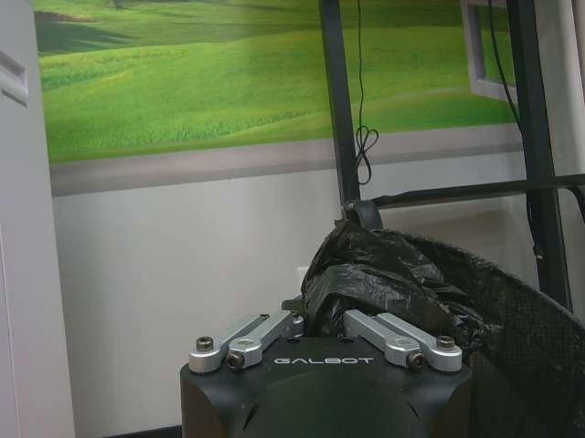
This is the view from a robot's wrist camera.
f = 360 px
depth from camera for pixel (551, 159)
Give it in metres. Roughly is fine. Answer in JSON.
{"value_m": 0.92}
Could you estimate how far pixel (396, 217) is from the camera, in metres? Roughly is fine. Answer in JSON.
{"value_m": 1.00}
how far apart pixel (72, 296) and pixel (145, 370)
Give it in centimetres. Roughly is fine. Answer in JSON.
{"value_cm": 27}
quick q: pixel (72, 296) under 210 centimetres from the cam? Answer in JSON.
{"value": true}
